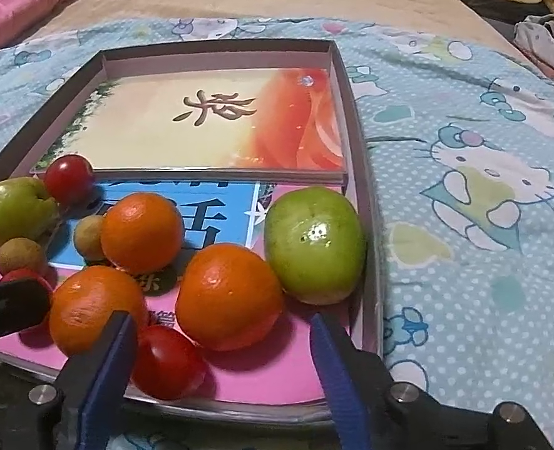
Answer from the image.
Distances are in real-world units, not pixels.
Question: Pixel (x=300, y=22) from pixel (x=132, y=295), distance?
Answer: 38.9 centimeters

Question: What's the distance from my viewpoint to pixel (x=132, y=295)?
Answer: 13.8 centimeters

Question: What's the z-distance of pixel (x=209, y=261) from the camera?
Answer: 13.7 centimeters

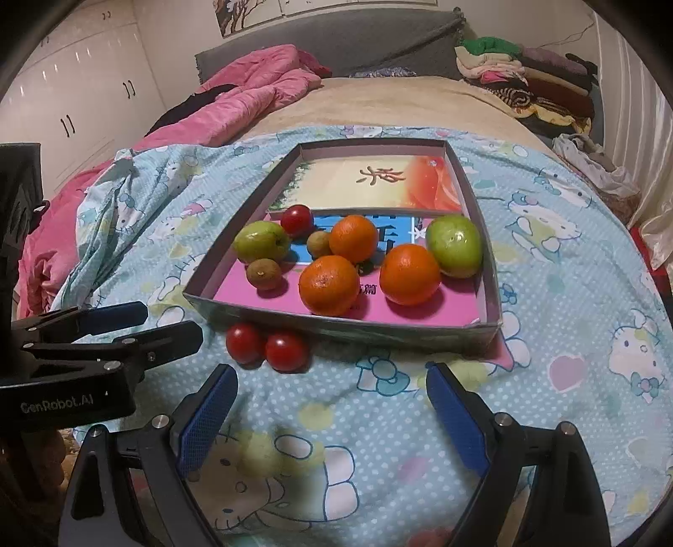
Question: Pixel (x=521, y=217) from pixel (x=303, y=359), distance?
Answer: 25.1 centimeters

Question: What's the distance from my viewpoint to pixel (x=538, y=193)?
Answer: 24.1 centimeters

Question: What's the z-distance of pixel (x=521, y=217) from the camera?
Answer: 20.8 centimeters

